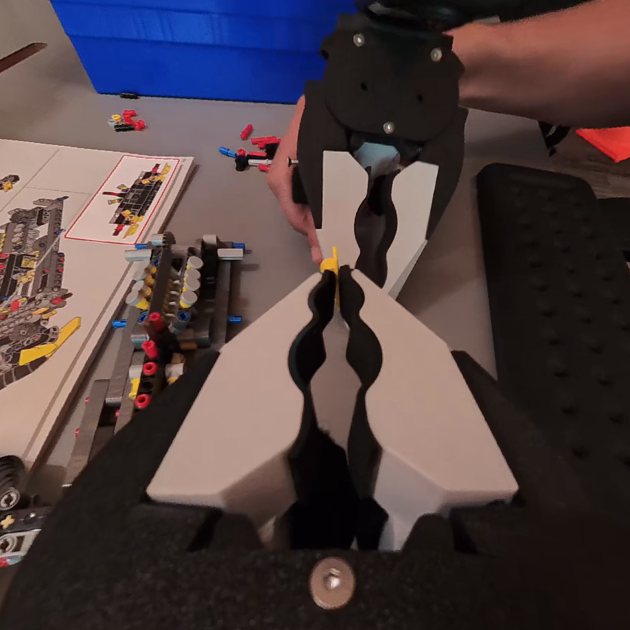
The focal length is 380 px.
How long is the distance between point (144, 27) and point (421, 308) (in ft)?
1.17

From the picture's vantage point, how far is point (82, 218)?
0.28 metres

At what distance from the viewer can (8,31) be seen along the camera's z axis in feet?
1.61

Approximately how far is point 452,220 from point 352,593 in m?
0.30

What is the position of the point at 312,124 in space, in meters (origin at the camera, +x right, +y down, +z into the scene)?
(0.000, -0.099, 0.199)

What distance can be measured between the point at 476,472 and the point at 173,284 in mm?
199

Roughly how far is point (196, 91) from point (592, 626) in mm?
476

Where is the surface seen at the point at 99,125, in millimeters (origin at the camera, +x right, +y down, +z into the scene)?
(-197, -176, 368)

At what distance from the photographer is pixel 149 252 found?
0.809 ft

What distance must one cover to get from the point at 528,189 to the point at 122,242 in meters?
0.32

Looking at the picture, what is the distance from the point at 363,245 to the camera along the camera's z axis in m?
0.28

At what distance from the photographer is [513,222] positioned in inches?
10.94

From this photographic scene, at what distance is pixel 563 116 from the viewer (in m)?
0.30

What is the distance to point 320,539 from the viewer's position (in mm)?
166

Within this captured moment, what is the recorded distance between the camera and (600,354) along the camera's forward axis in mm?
206

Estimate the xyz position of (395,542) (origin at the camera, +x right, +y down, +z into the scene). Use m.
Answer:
(0.035, 0.097, 0.159)

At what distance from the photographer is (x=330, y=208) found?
0.678ft

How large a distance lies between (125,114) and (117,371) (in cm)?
28.7
